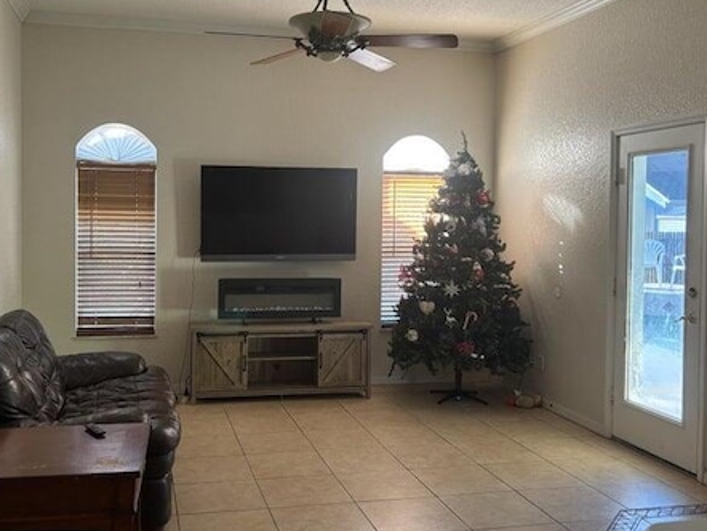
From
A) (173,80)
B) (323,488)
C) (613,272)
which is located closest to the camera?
(323,488)

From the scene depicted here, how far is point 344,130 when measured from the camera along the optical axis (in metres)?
6.58

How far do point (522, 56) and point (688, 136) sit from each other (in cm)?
224

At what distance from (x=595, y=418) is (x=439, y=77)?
3.21 metres

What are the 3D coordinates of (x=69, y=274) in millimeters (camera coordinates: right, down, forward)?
(-2306, 71, 6046)

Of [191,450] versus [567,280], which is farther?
[567,280]

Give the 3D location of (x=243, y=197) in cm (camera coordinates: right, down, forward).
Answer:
(-91, -57, 624)

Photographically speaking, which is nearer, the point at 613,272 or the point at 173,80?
the point at 613,272

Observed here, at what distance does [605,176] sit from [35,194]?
4.32m

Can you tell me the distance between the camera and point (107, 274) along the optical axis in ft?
20.3

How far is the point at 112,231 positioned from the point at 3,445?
361 cm

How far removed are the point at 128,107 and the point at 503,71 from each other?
329 centimetres

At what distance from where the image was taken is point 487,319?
6088 mm

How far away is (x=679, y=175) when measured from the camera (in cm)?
461

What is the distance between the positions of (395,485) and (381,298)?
2647mm

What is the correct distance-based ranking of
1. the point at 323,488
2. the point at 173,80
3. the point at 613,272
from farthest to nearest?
the point at 173,80, the point at 613,272, the point at 323,488

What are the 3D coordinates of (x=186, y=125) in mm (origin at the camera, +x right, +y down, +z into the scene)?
(-1396, -1169, 6214)

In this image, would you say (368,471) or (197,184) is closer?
(368,471)

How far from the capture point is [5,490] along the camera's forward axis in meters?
2.42

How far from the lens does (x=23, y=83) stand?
5844mm

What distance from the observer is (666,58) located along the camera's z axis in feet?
15.2

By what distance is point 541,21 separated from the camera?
597 cm

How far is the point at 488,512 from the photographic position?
3940mm
